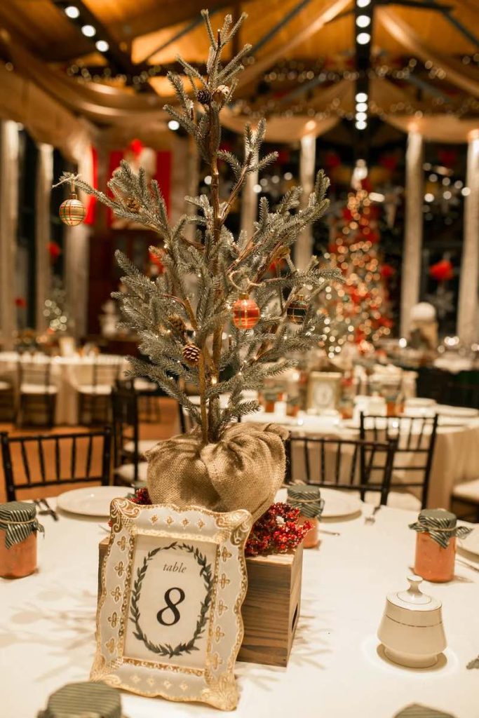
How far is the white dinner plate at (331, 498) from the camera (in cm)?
201.0
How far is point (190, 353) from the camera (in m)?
1.14
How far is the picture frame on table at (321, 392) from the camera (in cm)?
403.9
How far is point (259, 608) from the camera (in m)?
1.14
